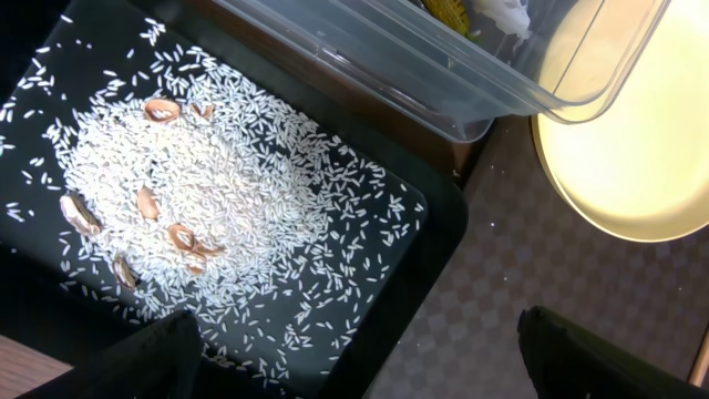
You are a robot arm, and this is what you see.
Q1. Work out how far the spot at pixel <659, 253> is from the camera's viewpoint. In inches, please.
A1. Seen from the camera, the spot at pixel <659, 253> lies at a depth of 10.9 inches.

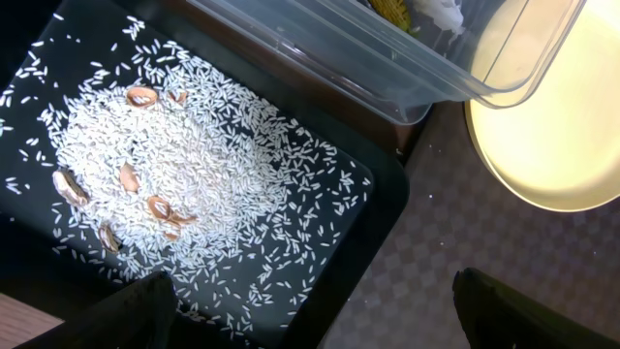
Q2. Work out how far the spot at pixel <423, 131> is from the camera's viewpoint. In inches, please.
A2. Seen from the camera, the spot at pixel <423, 131> lies at a depth of 9.8 inches.

